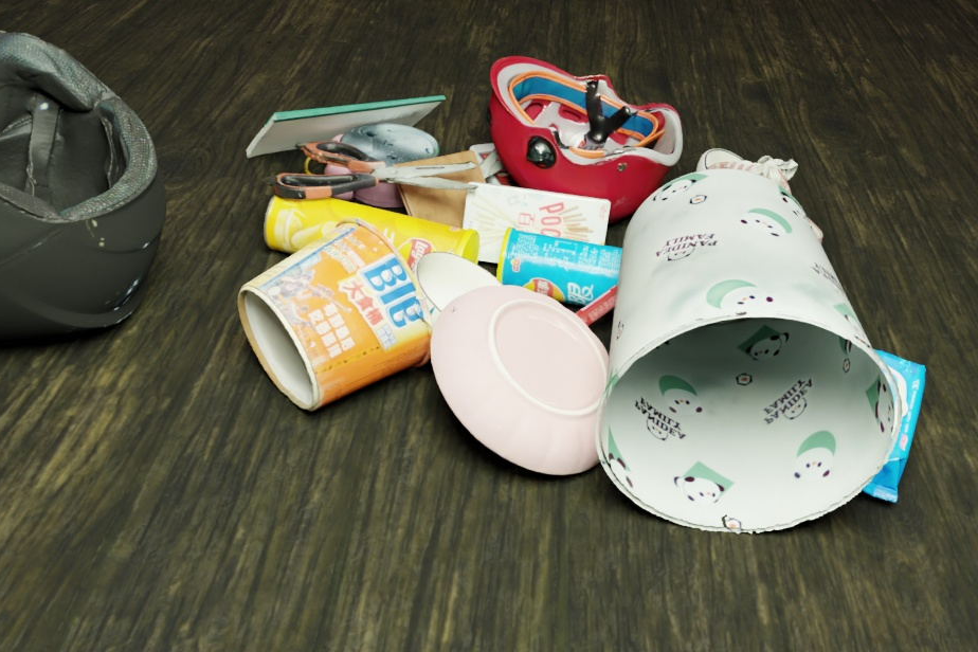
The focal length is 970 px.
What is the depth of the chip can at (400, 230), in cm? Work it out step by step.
Opposite edges: (264, 221), (479, 246)
Real size across the line of sight ≈ 22.6 cm
Size in pixels = √((479 - 264)² + (246 - 221)²) = 216 px
Depth = focal length · real size / size in pixels = 970 · 22.6 / 216 = 101.5 cm
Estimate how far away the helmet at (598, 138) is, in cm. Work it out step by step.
Opposite edges: (489, 78), (682, 152)
Real size across the line of sight ≈ 24.6 cm
Size in pixels = √((682 - 489)² + (152 - 78)²) = 207 px
Depth = focal length · real size / size in pixels = 970 · 24.6 / 207 = 115.3 cm
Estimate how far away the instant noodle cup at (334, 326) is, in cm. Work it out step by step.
Opposite edges: (256, 357), (413, 275)
Real size across the line of sight ≈ 15.4 cm
Size in pixels = √((413 - 256)² + (357 - 275)²) = 177 px
Depth = focal length · real size / size in pixels = 970 · 15.4 / 177 = 84.4 cm
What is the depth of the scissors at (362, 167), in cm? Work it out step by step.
Opposite edges: (276, 176), (476, 165)
Real size across the line of sight ≈ 21.5 cm
Size in pixels = √((476 - 276)² + (176 - 165)²) = 200 px
Depth = focal length · real size / size in pixels = 970 · 21.5 / 200 = 104.3 cm
